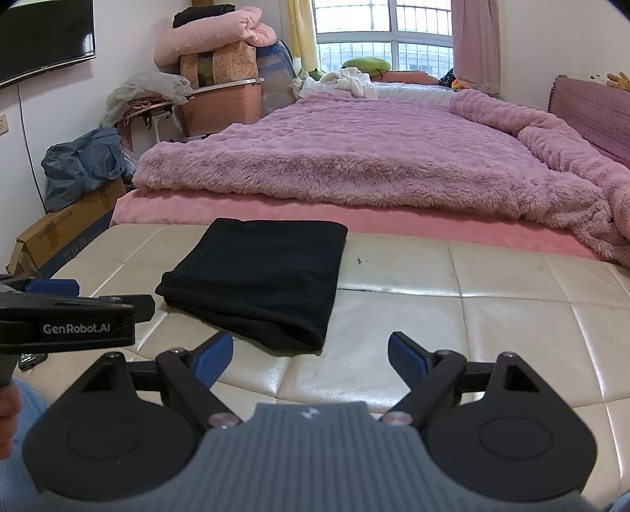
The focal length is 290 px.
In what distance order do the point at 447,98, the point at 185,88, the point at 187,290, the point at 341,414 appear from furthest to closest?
the point at 447,98
the point at 185,88
the point at 187,290
the point at 341,414

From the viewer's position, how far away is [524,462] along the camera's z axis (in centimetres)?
3.6

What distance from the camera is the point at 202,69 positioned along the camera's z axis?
4.980ft

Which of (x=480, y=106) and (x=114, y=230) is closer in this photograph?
(x=114, y=230)

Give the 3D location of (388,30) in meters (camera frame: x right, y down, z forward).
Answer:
(0.703, -2.191, 2.031)

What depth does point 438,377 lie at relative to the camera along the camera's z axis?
7.5 cm

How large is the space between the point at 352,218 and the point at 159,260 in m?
0.369

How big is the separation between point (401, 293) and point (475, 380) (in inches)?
12.00

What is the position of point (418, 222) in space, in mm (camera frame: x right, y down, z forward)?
(196, -81, 518)

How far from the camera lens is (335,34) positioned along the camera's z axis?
7.030ft

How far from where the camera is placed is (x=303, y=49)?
1.808 m

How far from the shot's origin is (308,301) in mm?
338

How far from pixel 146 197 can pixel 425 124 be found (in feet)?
3.588

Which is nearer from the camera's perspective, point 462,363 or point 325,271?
point 462,363

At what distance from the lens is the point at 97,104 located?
43.67 inches

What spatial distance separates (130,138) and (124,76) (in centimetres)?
42.3

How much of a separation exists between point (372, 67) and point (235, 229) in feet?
7.297

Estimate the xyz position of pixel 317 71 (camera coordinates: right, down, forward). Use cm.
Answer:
(4.1, -164.3, 211.2)

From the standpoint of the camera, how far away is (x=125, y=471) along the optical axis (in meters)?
0.036

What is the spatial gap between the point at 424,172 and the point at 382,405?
0.431 meters

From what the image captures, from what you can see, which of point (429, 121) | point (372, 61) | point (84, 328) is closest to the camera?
point (84, 328)

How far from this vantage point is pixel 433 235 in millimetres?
499

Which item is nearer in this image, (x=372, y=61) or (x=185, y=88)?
(x=185, y=88)
